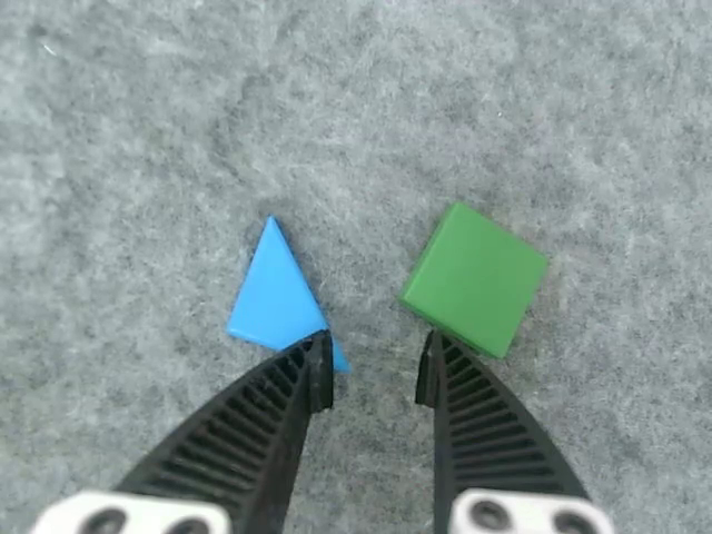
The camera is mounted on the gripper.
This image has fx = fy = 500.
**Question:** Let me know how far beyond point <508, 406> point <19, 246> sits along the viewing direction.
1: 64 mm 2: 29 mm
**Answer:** 2

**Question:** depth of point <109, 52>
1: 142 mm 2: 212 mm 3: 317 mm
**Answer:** 1

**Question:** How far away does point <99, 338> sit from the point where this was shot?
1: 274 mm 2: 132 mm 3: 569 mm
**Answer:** 2

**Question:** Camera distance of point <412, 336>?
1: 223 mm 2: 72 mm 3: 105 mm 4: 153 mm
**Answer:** 4

